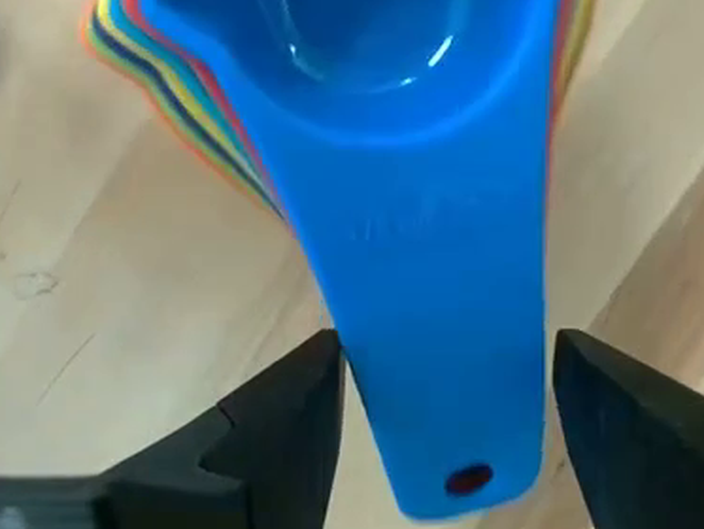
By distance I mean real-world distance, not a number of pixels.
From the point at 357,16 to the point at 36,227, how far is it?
0.11 meters

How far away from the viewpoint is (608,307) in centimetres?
17.7

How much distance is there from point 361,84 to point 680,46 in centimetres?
11.7

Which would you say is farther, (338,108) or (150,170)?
(150,170)

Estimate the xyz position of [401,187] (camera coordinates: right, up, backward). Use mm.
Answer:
(7, 11, -90)

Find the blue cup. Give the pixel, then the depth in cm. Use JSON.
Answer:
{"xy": [399, 78], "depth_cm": 9.5}

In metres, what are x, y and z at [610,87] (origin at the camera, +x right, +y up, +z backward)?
(0.072, 0.049, -0.163)

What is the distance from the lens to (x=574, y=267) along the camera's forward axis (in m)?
0.17

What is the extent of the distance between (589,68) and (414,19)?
0.09 meters

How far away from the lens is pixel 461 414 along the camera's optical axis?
4.23 inches

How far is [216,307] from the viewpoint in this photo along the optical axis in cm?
16.8

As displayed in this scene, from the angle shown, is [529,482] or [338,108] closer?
[338,108]

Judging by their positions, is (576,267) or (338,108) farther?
(576,267)

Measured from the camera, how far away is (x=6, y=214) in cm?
15.9

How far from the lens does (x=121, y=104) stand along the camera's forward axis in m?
0.15

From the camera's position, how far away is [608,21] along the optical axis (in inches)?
6.25

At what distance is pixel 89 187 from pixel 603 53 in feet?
0.46

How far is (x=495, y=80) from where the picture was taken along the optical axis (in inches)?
3.39
